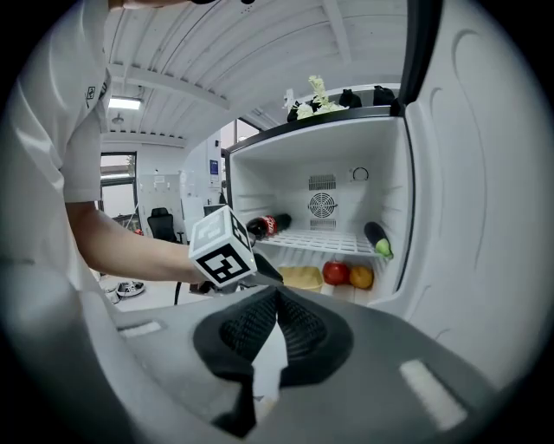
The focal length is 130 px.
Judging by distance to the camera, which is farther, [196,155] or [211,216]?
[196,155]

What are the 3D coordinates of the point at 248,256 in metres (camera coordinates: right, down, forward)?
(-0.038, 0.047, 0.163)

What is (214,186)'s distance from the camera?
343.2cm

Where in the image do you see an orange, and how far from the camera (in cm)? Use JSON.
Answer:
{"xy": [361, 277], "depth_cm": 32.0}

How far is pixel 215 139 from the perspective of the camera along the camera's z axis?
327.6 centimetres

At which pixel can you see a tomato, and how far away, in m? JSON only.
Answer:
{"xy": [336, 273], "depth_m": 0.365}

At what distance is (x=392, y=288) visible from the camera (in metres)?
0.167

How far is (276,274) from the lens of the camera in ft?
0.871

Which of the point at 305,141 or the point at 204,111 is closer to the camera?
the point at 305,141

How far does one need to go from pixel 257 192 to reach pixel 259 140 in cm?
16.8

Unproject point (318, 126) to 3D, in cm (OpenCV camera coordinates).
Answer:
(7.2, -16.9, 20.0)

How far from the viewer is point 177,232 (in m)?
2.408

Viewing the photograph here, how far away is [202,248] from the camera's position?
0.142m

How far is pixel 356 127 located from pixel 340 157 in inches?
6.34

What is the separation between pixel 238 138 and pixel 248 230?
15.594ft

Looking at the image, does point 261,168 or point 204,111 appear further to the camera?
point 204,111

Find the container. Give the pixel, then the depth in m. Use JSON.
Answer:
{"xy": [301, 278], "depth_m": 0.411}

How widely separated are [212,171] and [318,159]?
375.5cm

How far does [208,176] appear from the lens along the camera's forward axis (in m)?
3.230

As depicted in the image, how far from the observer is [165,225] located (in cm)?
206.8
